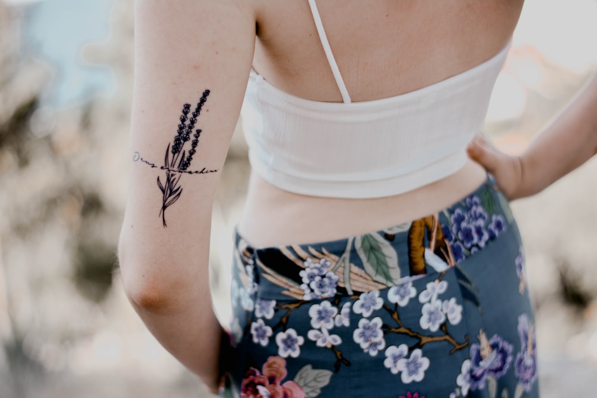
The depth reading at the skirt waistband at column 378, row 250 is 86.8 centimetres.
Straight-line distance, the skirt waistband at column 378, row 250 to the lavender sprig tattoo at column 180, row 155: 22.2 centimetres.
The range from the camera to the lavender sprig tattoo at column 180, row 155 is 79.0 centimetres.
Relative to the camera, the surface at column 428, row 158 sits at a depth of 90.0 centimetres.
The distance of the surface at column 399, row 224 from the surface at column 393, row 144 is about 8.2 centimetres.
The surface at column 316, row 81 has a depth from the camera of 82.6 centimetres.
